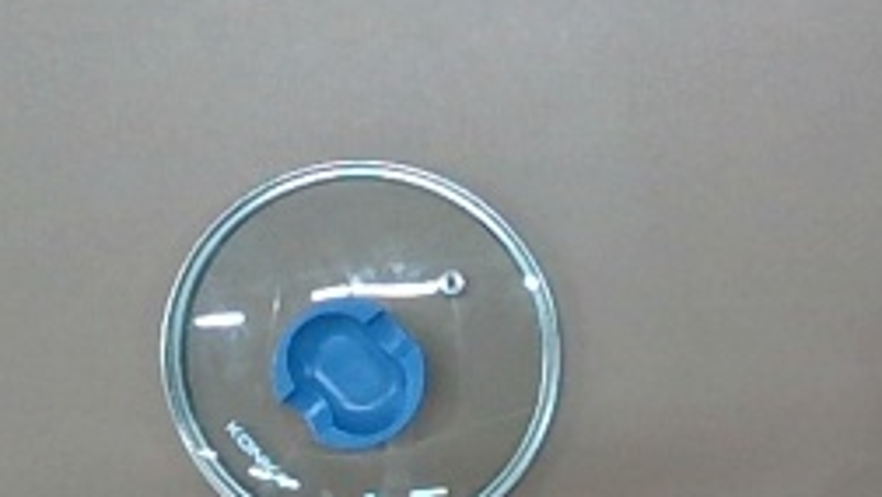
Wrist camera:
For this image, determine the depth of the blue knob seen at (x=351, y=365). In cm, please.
Roughly 53.8 cm from the viewpoint.

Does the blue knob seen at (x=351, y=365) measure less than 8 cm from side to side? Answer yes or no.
yes

